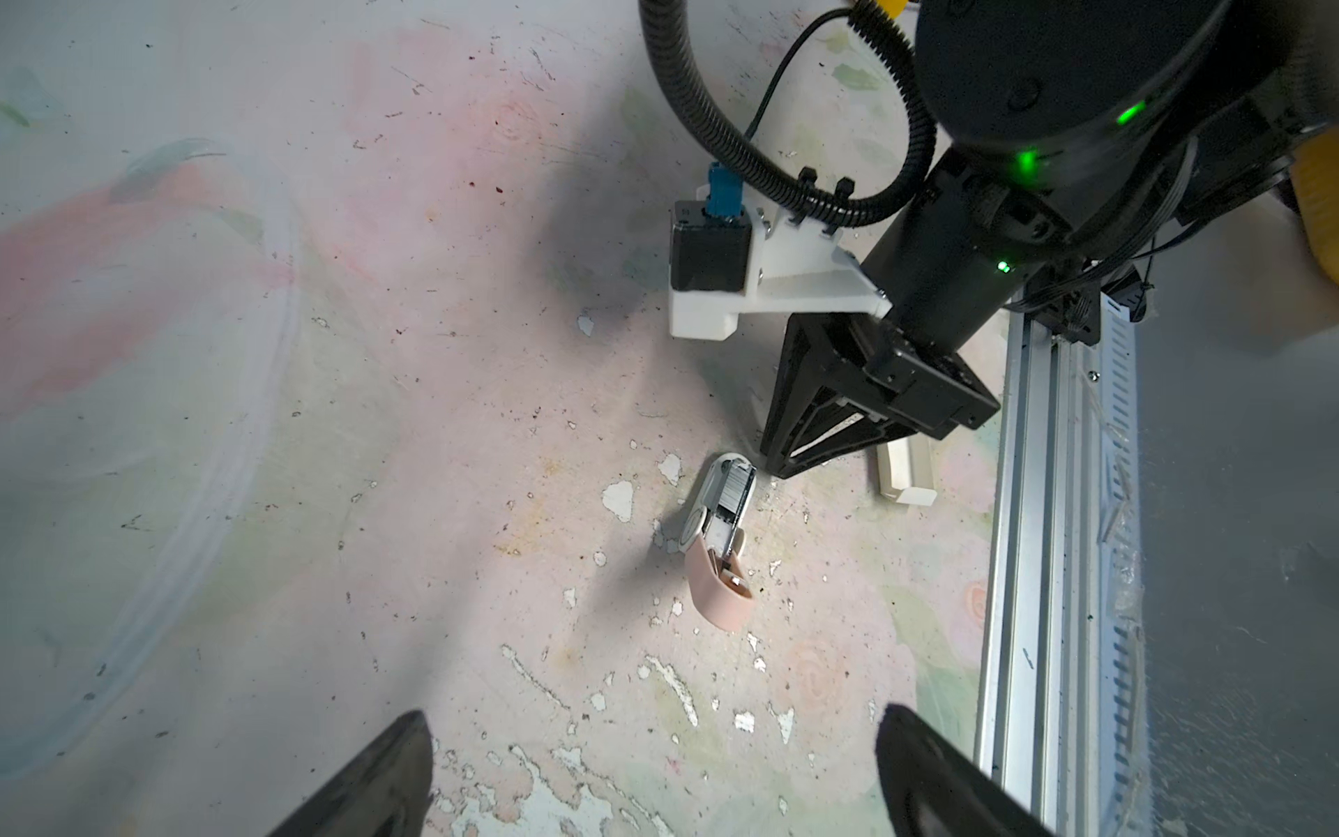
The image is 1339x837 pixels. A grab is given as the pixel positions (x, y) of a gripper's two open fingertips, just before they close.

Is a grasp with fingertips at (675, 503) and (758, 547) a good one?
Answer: Yes

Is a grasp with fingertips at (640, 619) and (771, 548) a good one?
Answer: Yes

